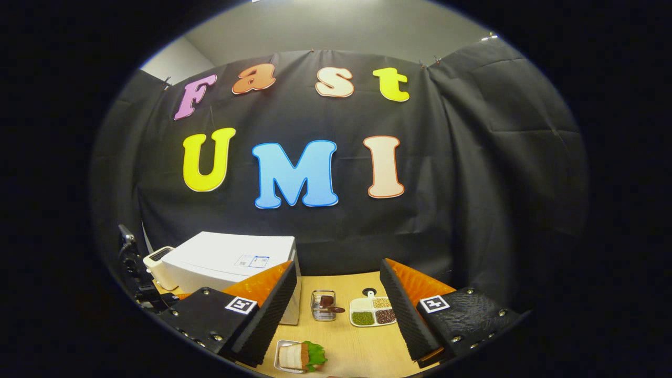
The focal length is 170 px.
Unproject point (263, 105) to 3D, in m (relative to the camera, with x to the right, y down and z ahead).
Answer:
(-0.325, -0.434, 0.594)

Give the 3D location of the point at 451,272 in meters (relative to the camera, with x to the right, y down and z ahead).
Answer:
(0.583, 0.461, 0.618)

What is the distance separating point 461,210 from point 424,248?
0.271 metres

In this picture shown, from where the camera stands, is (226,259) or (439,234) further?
(439,234)

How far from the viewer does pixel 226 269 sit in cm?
31.5

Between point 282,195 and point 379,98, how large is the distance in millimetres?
669

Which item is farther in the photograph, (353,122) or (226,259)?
(353,122)

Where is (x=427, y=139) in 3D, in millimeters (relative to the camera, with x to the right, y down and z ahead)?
(432, -289, 683)

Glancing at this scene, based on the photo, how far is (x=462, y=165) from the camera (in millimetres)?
605

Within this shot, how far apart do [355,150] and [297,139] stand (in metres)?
0.239

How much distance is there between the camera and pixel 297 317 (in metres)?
0.372

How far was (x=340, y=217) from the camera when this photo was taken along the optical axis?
2.170 feet

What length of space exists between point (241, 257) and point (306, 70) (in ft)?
3.084

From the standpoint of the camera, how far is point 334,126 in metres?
0.649

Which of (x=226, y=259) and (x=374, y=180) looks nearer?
(x=226, y=259)

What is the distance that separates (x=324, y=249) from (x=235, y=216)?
1.321ft

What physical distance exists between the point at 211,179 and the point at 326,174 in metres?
0.498

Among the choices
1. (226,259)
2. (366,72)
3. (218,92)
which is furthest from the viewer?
(366,72)

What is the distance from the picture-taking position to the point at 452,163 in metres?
0.663

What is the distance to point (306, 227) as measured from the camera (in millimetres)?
649

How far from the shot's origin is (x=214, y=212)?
0.577 meters

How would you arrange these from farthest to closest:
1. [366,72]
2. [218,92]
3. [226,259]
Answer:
[366,72], [218,92], [226,259]

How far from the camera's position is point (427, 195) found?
0.684 meters
